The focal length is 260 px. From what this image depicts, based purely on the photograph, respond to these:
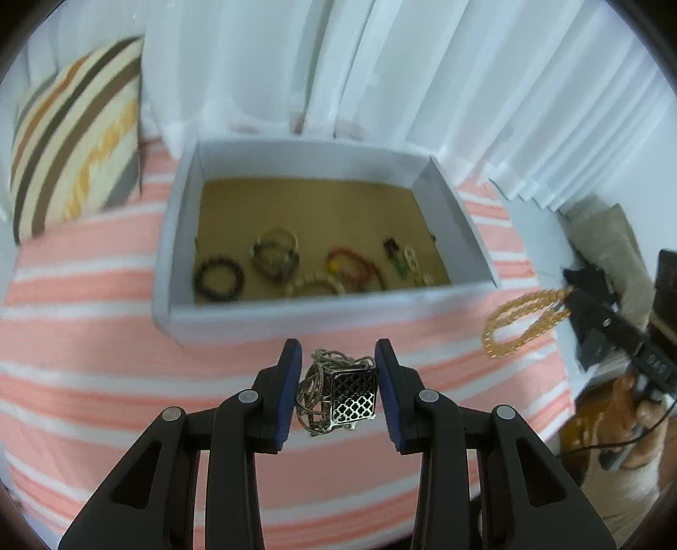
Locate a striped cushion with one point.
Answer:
[76, 144]

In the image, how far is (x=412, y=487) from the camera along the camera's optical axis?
28.1 cm

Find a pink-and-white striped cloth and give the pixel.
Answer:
[85,339]

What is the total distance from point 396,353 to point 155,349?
346 millimetres

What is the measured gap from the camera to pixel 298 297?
369mm

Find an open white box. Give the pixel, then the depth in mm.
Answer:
(178, 237), 270 mm

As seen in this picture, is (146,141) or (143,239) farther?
(146,141)

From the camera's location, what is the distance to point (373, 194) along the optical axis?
0.515 meters

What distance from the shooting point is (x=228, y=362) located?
12.05 inches

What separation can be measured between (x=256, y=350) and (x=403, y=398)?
0.279 metres

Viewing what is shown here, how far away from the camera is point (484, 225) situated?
0.596 meters

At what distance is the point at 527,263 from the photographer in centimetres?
58.9

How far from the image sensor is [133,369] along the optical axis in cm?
25.7

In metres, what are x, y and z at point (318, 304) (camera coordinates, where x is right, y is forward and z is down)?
(-0.019, 0.272, 0.025)

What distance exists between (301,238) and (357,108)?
29.2cm

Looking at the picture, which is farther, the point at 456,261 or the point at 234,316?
the point at 456,261

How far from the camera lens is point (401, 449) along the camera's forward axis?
0.221 feet

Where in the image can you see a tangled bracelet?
(275,254)

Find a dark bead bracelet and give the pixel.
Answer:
[218,279]

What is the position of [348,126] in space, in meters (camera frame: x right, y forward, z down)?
(0.024, 0.482, -0.322)

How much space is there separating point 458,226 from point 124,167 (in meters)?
0.621

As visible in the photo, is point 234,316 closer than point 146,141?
Yes
